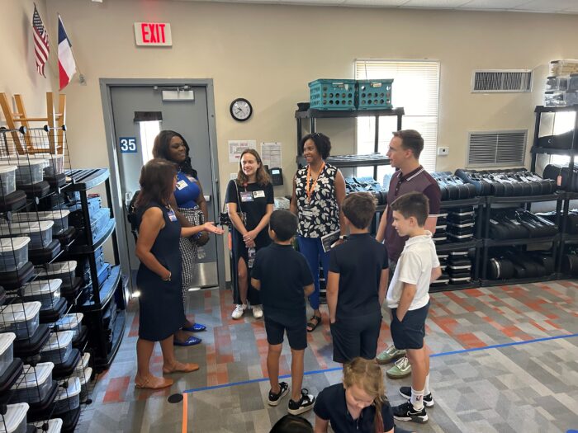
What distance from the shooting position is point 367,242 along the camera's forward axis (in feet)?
6.91

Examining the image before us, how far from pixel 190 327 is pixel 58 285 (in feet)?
4.80

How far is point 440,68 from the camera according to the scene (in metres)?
4.45

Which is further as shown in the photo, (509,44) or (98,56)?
(509,44)

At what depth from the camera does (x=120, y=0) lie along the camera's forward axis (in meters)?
3.63

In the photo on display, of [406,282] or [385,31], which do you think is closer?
[406,282]

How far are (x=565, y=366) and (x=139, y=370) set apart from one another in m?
2.82

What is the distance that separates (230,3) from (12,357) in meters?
3.45

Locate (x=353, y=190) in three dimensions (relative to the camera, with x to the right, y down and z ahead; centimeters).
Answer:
(62, -25, 391)

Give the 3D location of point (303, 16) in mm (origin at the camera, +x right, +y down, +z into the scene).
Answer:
(142, -1977, 4020)

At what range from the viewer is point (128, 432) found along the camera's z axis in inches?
89.2

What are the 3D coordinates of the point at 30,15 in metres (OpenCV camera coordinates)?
(-1.98, -1.54, 3.12)

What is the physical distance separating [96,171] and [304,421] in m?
2.50

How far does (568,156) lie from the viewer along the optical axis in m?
4.51

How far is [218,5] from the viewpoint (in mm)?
3820

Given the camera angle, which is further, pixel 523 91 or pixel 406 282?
pixel 523 91

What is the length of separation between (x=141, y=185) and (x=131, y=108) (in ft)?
6.16

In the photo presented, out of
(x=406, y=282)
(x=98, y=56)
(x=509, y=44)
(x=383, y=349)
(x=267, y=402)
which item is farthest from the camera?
(x=509, y=44)

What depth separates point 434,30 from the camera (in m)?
4.35

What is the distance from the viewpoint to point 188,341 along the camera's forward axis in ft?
10.5

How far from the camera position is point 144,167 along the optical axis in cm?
237

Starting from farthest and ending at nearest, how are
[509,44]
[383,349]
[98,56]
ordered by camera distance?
[509,44] > [98,56] > [383,349]

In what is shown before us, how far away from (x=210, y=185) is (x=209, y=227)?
5.30ft
